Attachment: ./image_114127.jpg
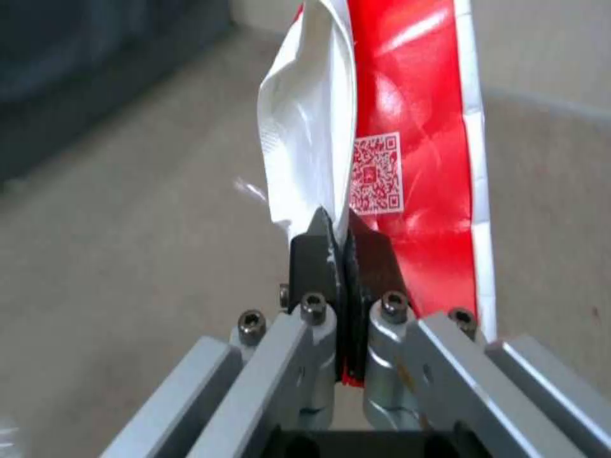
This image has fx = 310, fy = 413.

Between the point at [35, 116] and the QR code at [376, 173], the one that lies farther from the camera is the point at [35, 116].
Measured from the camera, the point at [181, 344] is 0.420 m away.
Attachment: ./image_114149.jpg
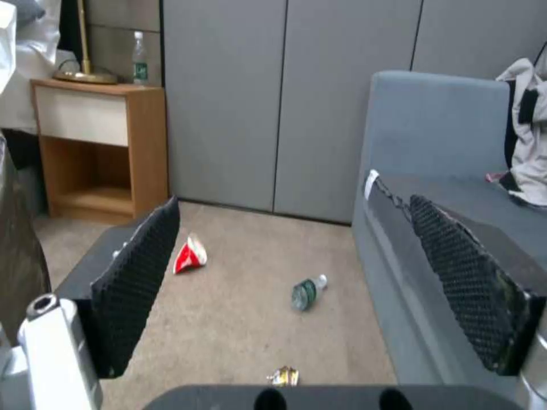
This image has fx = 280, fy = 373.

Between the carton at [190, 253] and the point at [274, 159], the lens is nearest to the carton at [190, 253].
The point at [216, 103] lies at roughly 1.318 m from the camera.
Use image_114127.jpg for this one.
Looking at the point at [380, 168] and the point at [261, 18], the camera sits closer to the point at [380, 168].
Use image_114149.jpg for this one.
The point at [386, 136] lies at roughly 1.117 m from the camera.
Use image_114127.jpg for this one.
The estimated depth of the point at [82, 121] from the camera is 0.659 m.
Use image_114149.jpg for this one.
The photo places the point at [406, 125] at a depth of 1.099 m.
